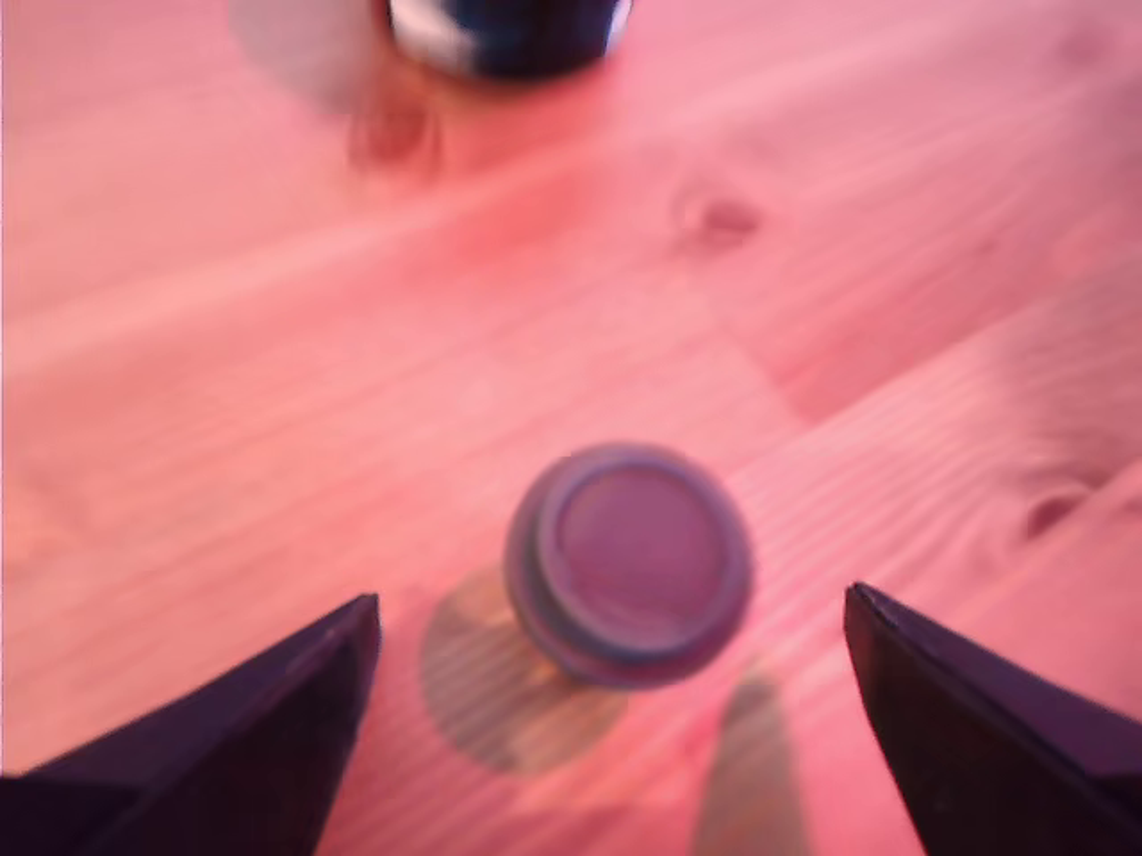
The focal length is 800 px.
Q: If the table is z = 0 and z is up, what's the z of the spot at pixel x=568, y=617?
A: Its height is 4.4 centimeters.
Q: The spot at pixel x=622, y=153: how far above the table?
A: Its height is 0.0 centimeters.
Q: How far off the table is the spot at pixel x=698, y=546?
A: Its height is 4.3 centimeters.
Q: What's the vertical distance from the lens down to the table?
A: It's 14.5 centimeters up.
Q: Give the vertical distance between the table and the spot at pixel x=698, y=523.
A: Its height is 4.3 centimeters.
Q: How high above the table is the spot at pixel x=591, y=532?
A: It's 4.3 centimeters up.
